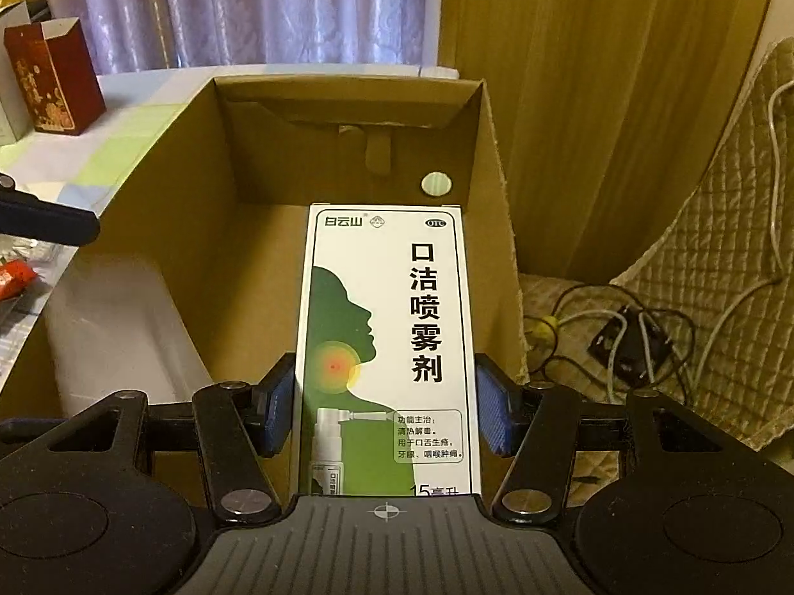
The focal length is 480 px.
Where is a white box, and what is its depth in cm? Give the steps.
Position in the image: (385, 411)
Opposite edges: (297, 350), (472, 350)
Span in pixels = 472 - 297 = 175 px
True span ~ 4.9 cm
Distance from the camera = focal length * true span / span in pixels = 480 * 4.9 / 175 = 13.4 cm
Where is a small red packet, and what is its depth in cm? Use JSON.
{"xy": [11, 278], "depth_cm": 31.6}
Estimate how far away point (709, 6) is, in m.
0.496
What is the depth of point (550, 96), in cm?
63.6
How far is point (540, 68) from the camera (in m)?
0.607
